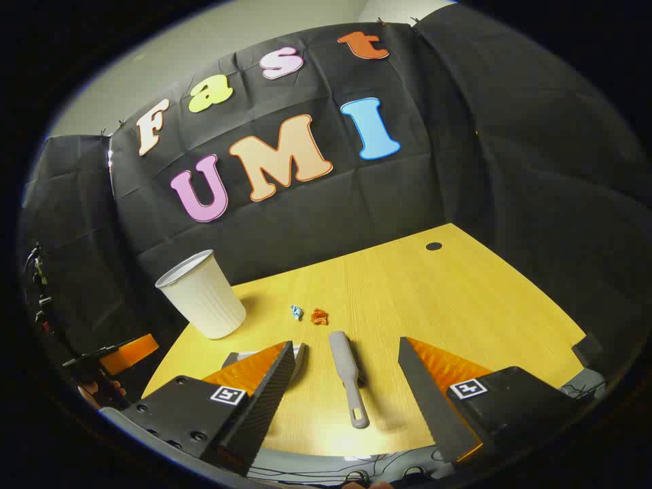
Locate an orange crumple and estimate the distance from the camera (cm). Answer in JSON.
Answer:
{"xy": [318, 316], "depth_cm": 58.8}

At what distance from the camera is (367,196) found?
934 mm

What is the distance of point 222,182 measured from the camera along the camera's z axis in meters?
0.915

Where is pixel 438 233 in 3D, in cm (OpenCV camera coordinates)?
(49.8, -5.9, 87.4)

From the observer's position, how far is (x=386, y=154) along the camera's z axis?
2.847 ft

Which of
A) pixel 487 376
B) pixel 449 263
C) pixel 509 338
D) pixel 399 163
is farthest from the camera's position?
pixel 399 163

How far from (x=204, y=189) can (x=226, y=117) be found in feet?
1.378

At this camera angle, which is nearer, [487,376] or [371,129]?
[487,376]

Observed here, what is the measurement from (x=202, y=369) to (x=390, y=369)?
0.556 meters

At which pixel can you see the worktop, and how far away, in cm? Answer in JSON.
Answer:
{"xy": [464, 299], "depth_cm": 45.8}

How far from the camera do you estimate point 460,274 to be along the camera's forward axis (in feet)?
1.836

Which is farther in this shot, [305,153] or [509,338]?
[305,153]

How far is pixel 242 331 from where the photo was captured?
2.119 ft

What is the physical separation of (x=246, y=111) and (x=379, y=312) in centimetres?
109.1

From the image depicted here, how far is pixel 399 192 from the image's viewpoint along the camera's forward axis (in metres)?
0.925

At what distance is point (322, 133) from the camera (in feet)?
2.759

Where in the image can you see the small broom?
(346, 384)

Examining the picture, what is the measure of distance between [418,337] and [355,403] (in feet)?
0.784

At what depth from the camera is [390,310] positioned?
534 mm

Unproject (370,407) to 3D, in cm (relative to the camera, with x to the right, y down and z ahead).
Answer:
(7.2, 33.1, 28.0)
